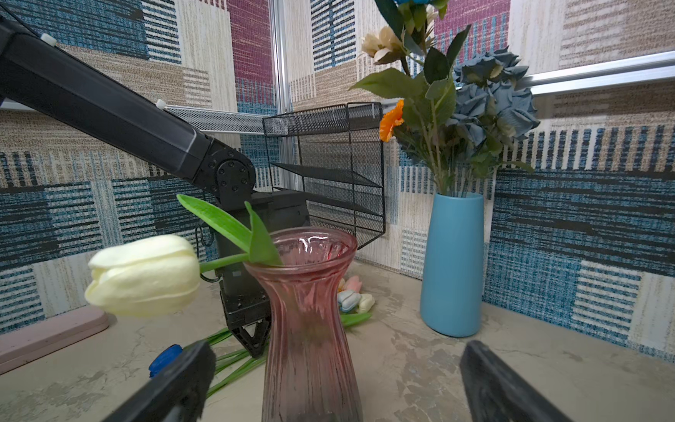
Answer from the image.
- What is the depth value of the spot at pixel 632,157? Tell me briefly.
- 390 mm.
- Is the blue vase at 451,263 less than 900 mm from the camera? (Y/N)
- Y
- How far back is the spot at pixel 419,279 relative to the spot at pixel 374,381, as seen by the camera? Tell me briefly.
- By about 297 mm.
